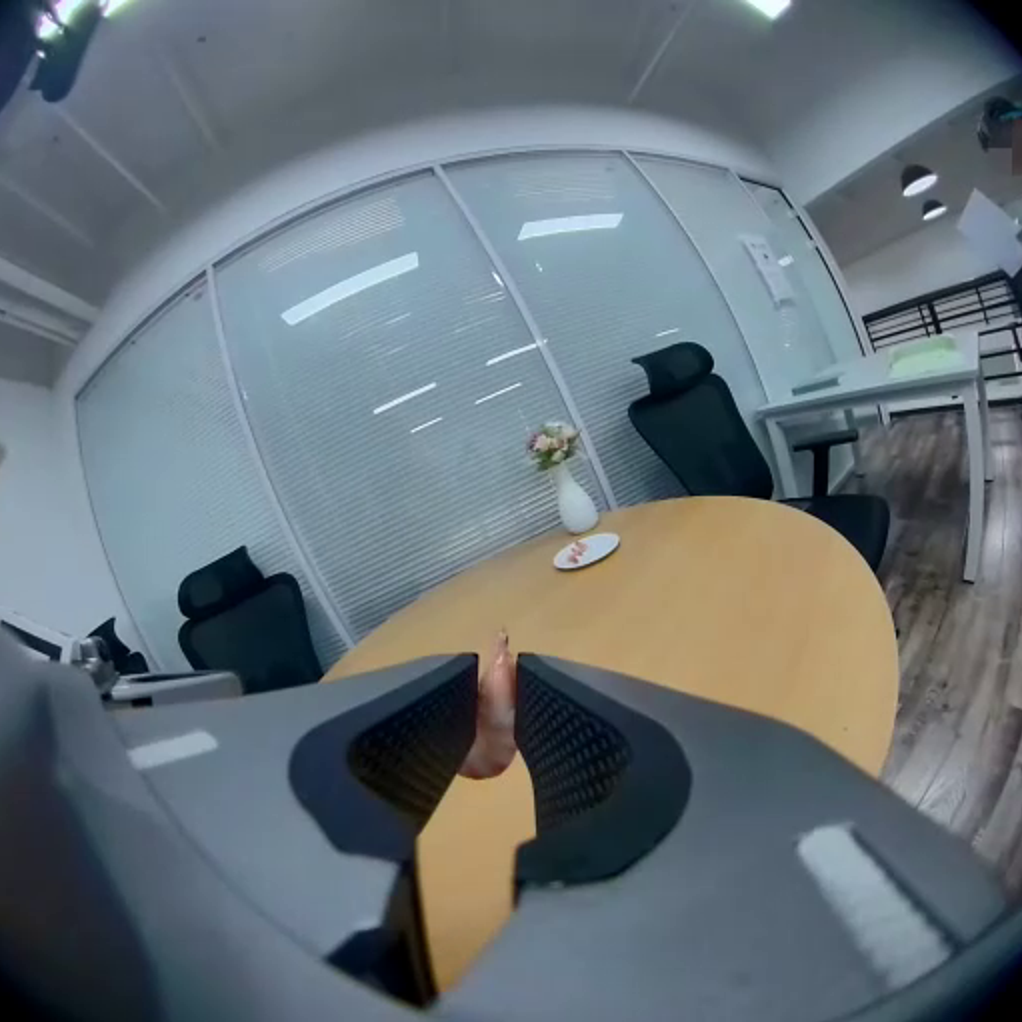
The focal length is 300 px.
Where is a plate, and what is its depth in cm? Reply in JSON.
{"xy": [589, 553], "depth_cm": 62.9}
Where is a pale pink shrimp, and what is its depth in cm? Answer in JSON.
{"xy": [495, 705], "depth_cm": 9.9}
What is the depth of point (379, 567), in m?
1.017
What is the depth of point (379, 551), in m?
1.013
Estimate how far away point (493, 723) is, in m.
0.097
